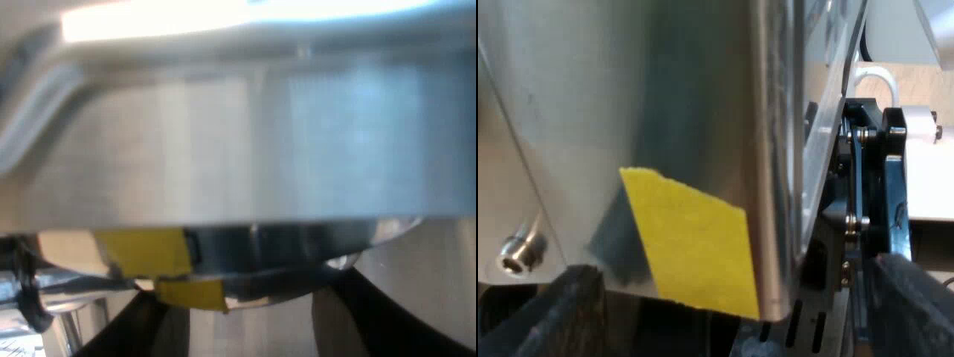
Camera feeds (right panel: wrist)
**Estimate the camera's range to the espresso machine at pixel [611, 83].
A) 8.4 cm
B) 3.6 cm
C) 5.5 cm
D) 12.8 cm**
A

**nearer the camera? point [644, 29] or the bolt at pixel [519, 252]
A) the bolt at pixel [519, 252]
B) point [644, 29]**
B

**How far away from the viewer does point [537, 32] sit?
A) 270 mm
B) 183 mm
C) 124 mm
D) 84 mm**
D

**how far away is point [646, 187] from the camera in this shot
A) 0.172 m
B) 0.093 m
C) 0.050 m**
B

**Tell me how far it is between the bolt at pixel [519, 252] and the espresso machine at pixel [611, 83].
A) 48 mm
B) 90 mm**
A

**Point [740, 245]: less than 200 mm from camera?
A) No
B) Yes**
B

